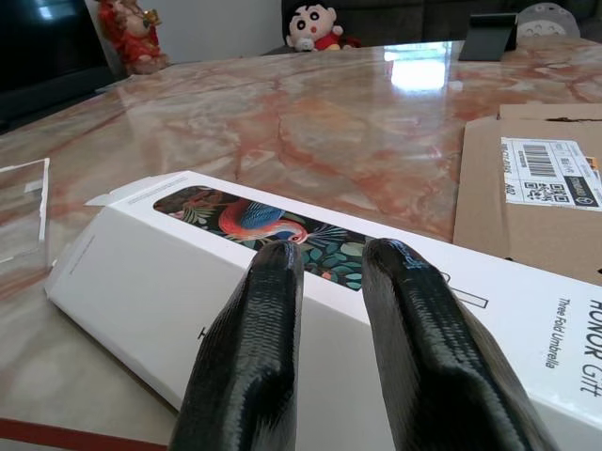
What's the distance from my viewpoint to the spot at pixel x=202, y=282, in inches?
6.5 inches

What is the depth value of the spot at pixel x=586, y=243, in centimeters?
18.9 centimeters

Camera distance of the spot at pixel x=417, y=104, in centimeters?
44.7 centimeters

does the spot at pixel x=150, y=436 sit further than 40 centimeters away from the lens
no

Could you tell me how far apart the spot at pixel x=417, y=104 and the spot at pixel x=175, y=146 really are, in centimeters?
27.8 centimeters

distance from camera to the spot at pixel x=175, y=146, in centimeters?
41.6 centimeters

